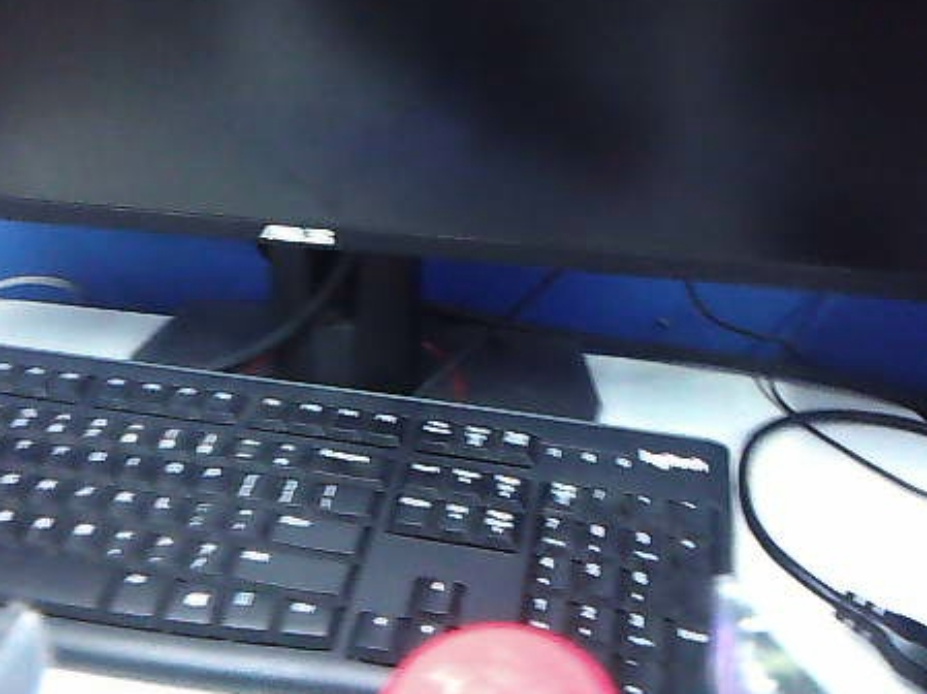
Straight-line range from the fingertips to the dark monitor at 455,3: 275 mm.
